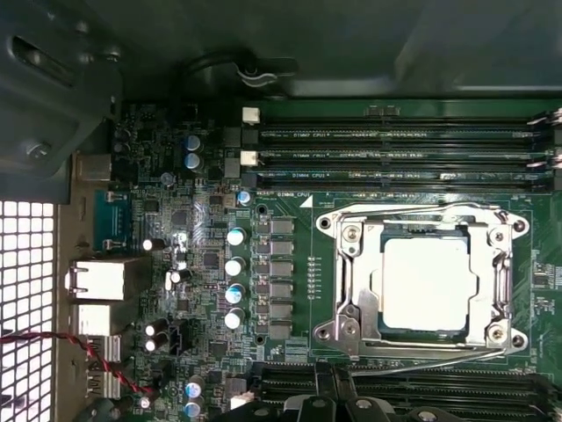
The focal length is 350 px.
### In this picture, how far from the camera is point x=449, y=55?
around 13.5 centimetres

### In this picture, how far from the camera is point x=126, y=32?
around 11.9 centimetres

### In this picture, how far from the camera is point x=6, y=102?
around 9.8 centimetres

### In this picture, how far from the camera is the cpu cover seen at x=351, y=279?
around 16.9 centimetres

### In this picture, how far from the camera is point x=225, y=20?
around 11.6 centimetres

### In this picture, how far from the camera is point x=194, y=300?
around 18.0 centimetres

### In this picture, how far from the camera is point x=12, y=127?
around 10.4 centimetres

### camera to point x=350, y=170 distance pls
around 17.4 centimetres

